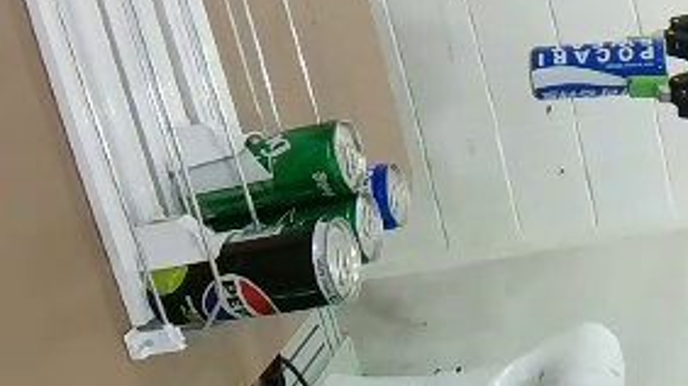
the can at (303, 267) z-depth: 53 cm
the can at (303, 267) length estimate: 14 cm
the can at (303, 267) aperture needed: 5 cm
